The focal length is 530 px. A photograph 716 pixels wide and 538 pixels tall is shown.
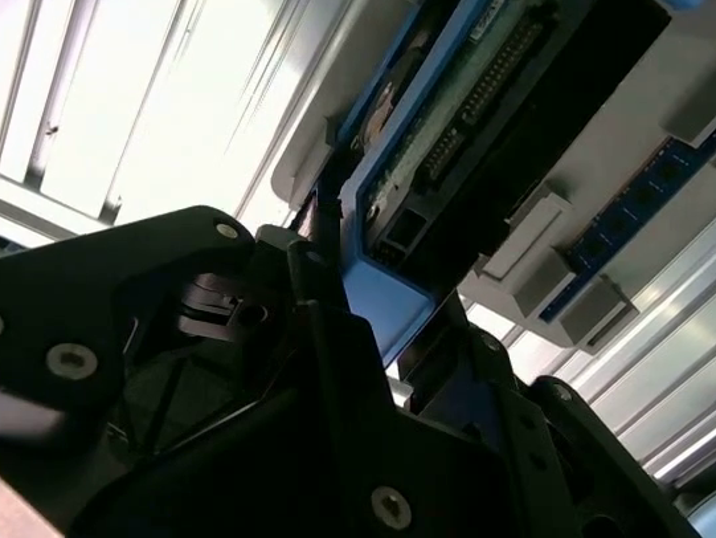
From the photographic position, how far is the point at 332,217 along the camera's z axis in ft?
0.469

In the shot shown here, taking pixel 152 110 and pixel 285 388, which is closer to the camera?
pixel 285 388

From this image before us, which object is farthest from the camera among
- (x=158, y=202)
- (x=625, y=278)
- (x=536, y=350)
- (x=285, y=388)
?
(x=536, y=350)

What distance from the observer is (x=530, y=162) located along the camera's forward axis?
0.107m

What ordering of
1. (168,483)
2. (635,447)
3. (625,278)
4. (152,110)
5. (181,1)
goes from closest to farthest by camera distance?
(168,483) → (181,1) → (152,110) → (625,278) → (635,447)

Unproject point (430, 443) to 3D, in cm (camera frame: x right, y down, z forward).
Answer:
(1.2, 2.9, 8.7)

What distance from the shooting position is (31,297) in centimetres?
7.2

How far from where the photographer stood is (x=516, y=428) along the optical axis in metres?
0.094

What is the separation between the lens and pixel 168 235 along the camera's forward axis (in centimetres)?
9.9

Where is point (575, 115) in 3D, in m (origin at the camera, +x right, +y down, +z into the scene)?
(0.042, -0.029, 0.102)

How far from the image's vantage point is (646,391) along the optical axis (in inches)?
13.89

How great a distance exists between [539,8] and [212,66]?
181 mm

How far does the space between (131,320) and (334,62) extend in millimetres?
184

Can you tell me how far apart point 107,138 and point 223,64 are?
0.231 feet

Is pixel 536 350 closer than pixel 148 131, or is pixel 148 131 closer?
pixel 148 131

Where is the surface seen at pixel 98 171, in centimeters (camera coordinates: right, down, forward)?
(-13.3, -5.0, 26.4)

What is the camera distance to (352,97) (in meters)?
0.245

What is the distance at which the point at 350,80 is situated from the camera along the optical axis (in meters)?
0.242

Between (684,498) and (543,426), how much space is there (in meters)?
0.380

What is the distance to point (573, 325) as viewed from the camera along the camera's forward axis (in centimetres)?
29.9

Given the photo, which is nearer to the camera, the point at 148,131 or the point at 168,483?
the point at 168,483

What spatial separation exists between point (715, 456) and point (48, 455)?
45.6cm

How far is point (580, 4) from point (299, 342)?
78mm
